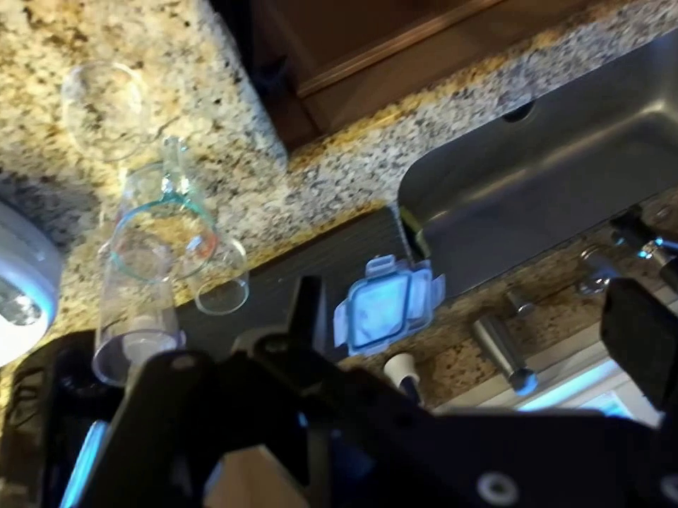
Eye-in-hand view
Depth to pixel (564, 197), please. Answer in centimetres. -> 112.5 cm.
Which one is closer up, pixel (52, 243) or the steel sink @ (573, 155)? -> Pixel (52, 243).
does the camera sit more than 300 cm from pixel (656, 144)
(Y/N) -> N.
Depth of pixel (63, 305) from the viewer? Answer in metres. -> 0.755 m.
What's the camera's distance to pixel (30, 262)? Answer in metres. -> 0.602 m.
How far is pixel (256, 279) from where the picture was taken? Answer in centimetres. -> 82.1 cm.
